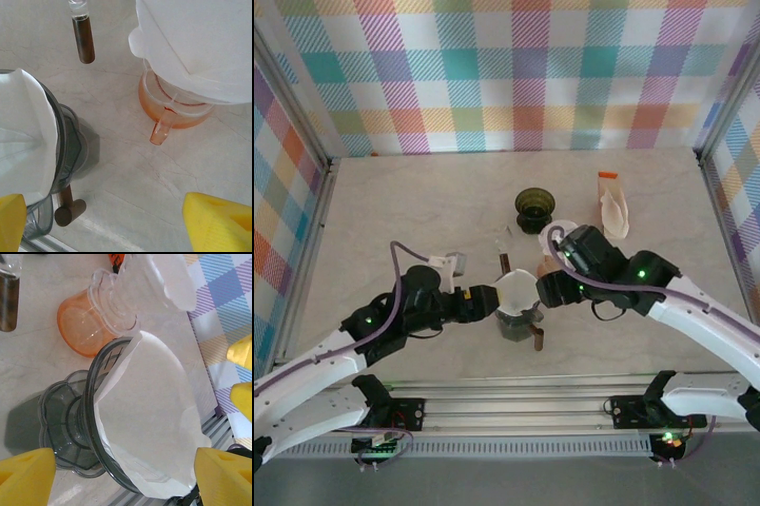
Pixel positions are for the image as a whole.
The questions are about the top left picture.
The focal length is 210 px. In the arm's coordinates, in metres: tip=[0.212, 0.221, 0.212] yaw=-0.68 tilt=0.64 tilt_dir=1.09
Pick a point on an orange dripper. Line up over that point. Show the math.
Orange dripper: at (173, 108)
Going straight down, the gripper lands at: (123, 174)
Offset right in the image ~ 0.054 m
Offset up in the image ~ 0.070 m
Image right, in the arm's axes = (cos(yaw), sin(yaw)) = (cos(-0.68), sin(-0.68)) = (0.778, -0.629)
Image up, in the arm's axes = (-sin(yaw), cos(yaw)) = (0.629, 0.778)
Move = offset right * image right + offset up * image up = 0.054 * (0.778, -0.629) + 0.070 * (0.629, 0.778) = (0.086, 0.020) m
Goal = tip + move = (0.212, 0.221) + (0.086, 0.020) = (0.298, 0.241) m
Length of the move = sqrt(0.086**2 + 0.020**2) = 0.088 m
Lined up before moving (within 0.02 m)? 0.088 >= 0.02, so no
